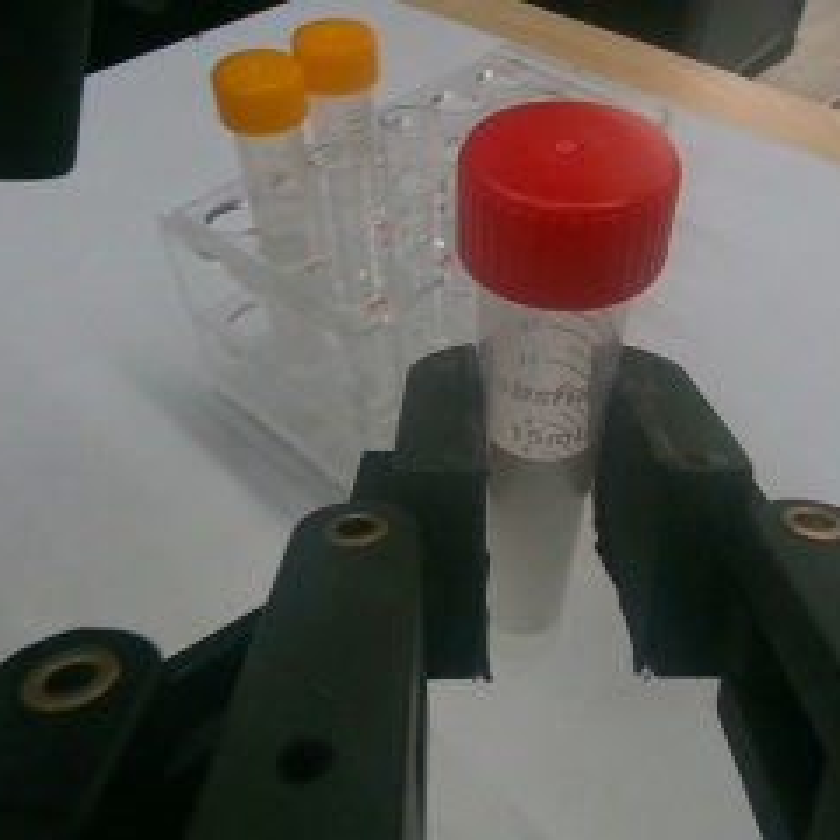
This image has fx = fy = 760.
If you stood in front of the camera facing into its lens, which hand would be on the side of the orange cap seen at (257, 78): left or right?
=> right
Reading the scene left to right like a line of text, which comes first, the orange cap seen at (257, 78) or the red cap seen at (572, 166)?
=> the orange cap
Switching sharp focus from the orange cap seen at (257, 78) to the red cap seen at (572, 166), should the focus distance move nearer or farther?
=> nearer
